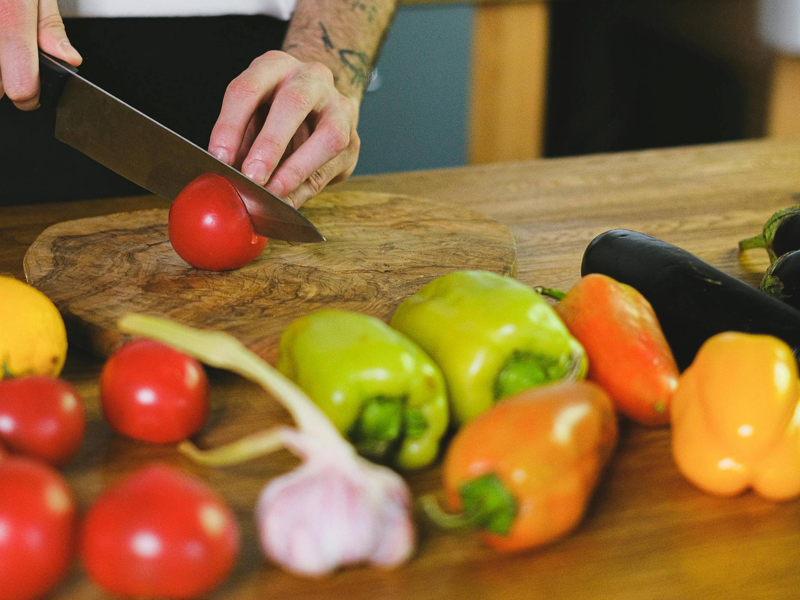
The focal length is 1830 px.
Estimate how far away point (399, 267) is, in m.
1.139
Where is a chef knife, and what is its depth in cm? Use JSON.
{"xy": [154, 149], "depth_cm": 117.9}
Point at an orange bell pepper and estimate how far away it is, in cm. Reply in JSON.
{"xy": [528, 465], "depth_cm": 84.9}
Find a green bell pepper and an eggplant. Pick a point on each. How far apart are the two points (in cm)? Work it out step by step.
Green bell pepper: at (488, 338), depth ≈ 92.5 cm
Eggplant: at (706, 299), depth ≈ 98.7 cm
Offset in the image plane ≈ 12.2 cm
Depth offset = 98.7 − 92.5 = 6.2 cm
Total distance = √(offset in the image plane² + depth offset²) = √(12.2² + 6.2²) = 13.7 cm
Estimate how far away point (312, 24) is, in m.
1.366
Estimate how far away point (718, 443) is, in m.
0.894
